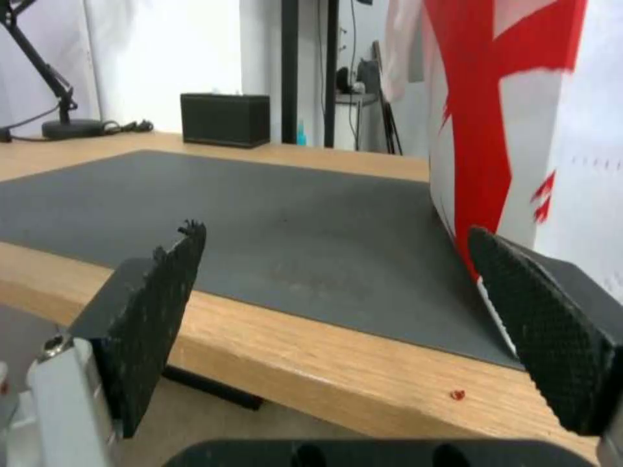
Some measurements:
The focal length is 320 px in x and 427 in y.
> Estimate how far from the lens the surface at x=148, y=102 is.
101.1 centimetres
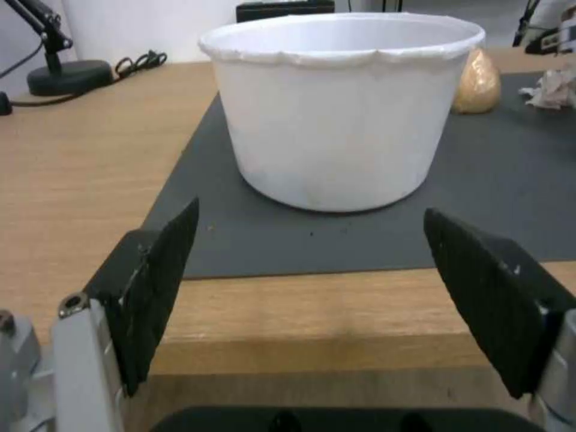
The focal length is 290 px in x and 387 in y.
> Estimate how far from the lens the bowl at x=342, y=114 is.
18.5 centimetres
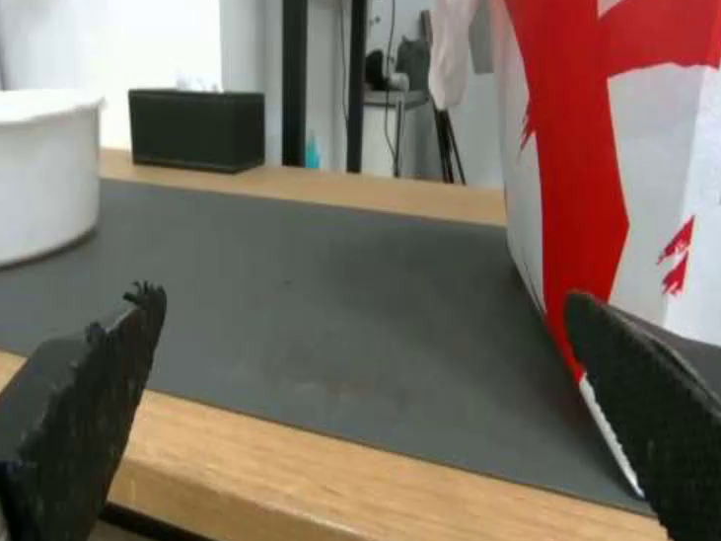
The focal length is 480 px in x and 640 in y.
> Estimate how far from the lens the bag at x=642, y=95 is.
20.8 centimetres
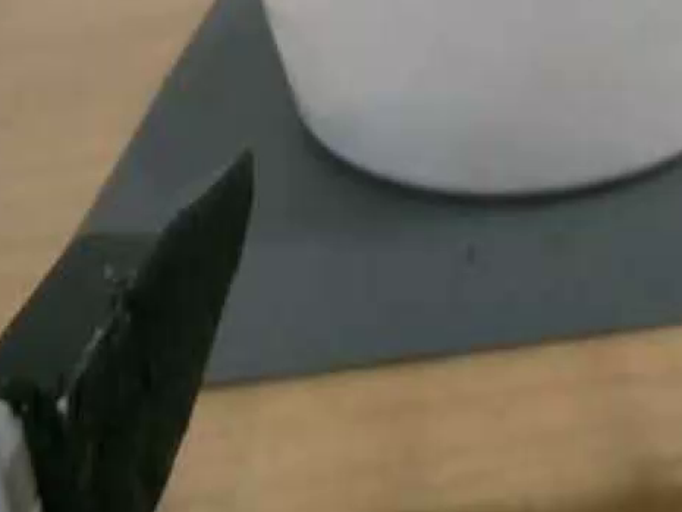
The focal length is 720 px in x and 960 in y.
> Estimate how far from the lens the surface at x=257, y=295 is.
22.2 centimetres
